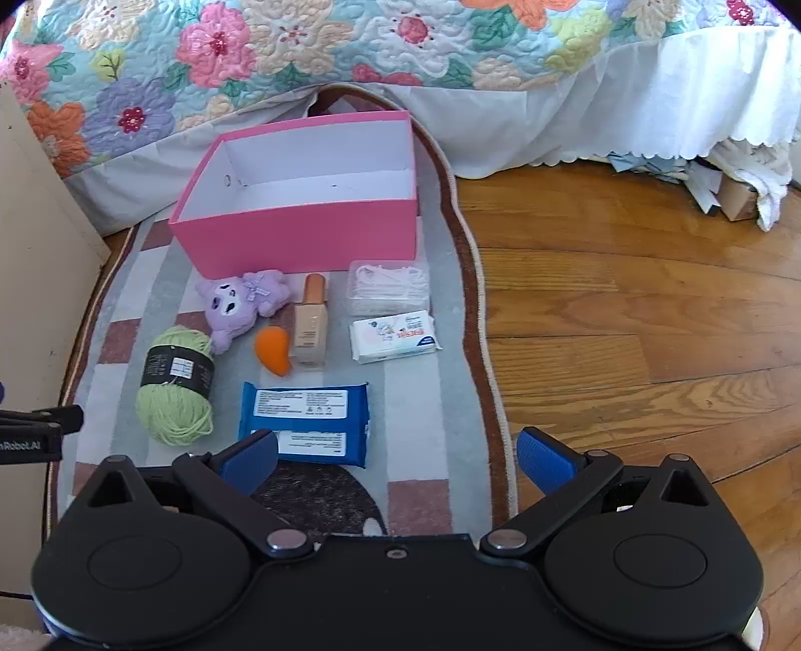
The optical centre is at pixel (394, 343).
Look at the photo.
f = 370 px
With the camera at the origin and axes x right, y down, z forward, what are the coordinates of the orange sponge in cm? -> (-12.2, 0.5, 36.2)
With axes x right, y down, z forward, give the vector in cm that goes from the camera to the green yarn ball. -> (-20.9, 4.2, 30.7)
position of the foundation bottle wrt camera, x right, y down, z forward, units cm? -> (-8.7, -2.8, 37.6)
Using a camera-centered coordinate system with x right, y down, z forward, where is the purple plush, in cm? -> (-17.4, -5.0, 38.9)
